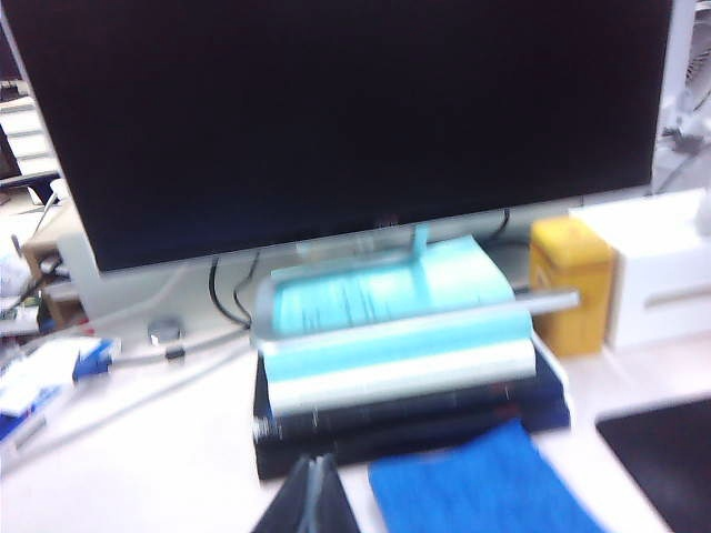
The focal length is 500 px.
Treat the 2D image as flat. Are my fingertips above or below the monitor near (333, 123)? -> Below
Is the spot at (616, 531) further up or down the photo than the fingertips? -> Down
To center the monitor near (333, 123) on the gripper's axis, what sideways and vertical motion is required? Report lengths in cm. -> 2.3 cm to the left; 4.3 cm down
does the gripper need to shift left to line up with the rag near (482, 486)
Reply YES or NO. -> NO
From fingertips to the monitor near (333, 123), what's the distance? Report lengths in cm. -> Approx. 37.8 cm
